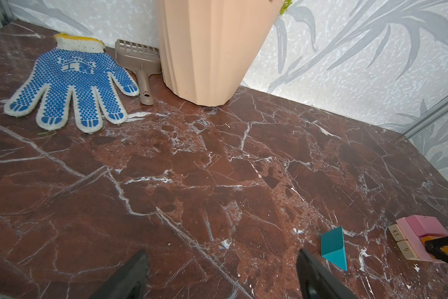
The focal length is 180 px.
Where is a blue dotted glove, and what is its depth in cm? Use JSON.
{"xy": [76, 71], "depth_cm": 28.5}
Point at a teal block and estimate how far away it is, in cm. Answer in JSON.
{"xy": [332, 239], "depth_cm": 24.0}
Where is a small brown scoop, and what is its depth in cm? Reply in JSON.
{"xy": [138, 57], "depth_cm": 33.7}
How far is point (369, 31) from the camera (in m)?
0.44
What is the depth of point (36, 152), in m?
0.20
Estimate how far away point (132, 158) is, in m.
0.24
